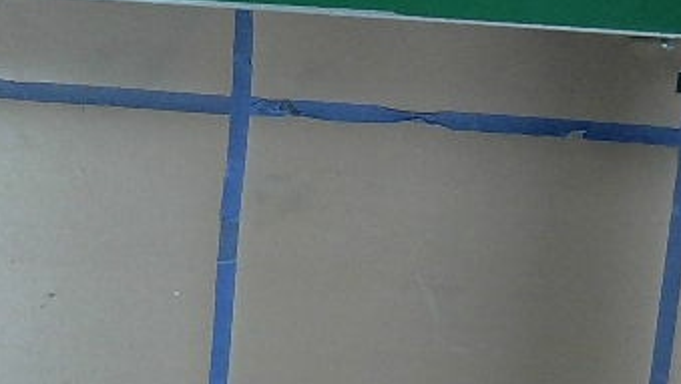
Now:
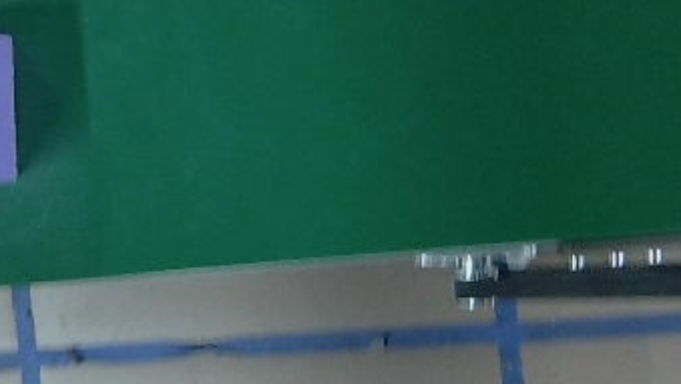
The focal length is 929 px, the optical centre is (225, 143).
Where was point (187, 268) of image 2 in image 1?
[495, 15]
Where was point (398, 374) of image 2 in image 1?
[588, 163]
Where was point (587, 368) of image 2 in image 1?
out of view
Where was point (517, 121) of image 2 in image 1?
out of view
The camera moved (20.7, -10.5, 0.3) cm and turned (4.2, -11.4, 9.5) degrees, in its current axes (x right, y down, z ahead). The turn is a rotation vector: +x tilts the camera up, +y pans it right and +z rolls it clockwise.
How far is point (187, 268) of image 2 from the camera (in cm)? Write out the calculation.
Match in image 1: (495, 15)
Lens distortion: small
Corrected for the turn = (495, 15) rotated by (-4.2, 11.4, -9.5) degrees = (684, 15)
Parallax in x = 684 - 187 = 497 px
Pixels from centre = 684 - 225 = 459 px
Depth = (focal length * move right - pixels from centre * move ahead) / parallax = (929 * 20.7 - 459 * 0.3) / 497 = (19230.3 - 137.7) / 497 = 19092.6 / 497 = 38.4 cm
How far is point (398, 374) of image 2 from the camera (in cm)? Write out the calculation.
Match in image 1: (588, 163)
Lens distortion: small
Corrected for the turn = (588, 163) rotated by (-4.2, 11.4, -9.5) degrees = (827, 154)
Parallax in x = 827 - 398 = 429 px
Pixels from centre = 827 - 225 = 602 px
Depth = (focal length * move right - pixels from centre * move ahead) / parallax = (929 * 20.7 - 602 * 0.3) / 429 = (19230.3 - 180.6) / 429 = 19049.7 / 429 = 44.4 cm
